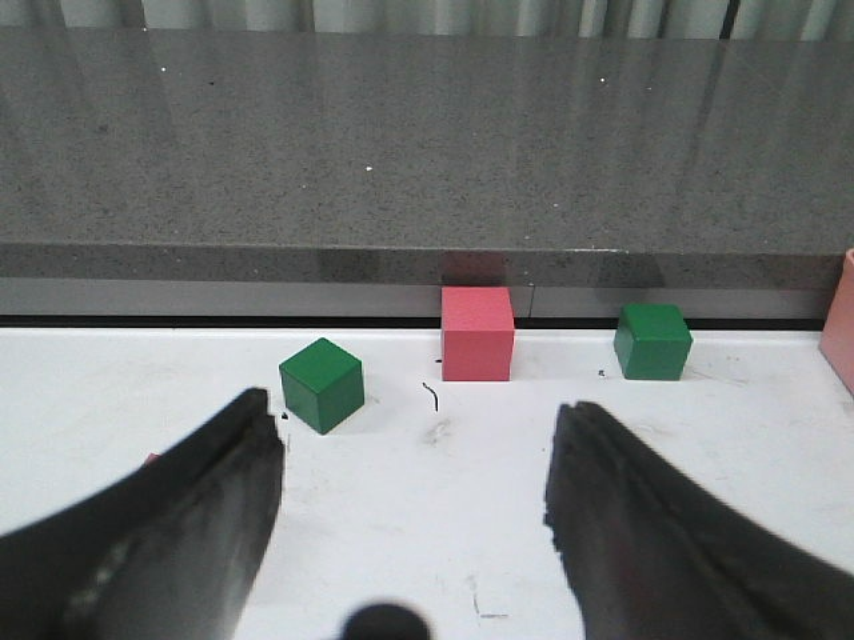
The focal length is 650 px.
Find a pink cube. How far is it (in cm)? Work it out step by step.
Pixel: (478, 327)
Edges: (478, 287), (478, 380)
Apparent span = 380 − 287 = 93 px
Physical span ≈ 8.2 cm
Depth = focal length × physical span ÷ apparent span = 650 × 8.2 ÷ 93 = 57.3 cm
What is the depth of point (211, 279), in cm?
59.8
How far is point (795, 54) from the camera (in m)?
1.011
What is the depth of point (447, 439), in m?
0.525
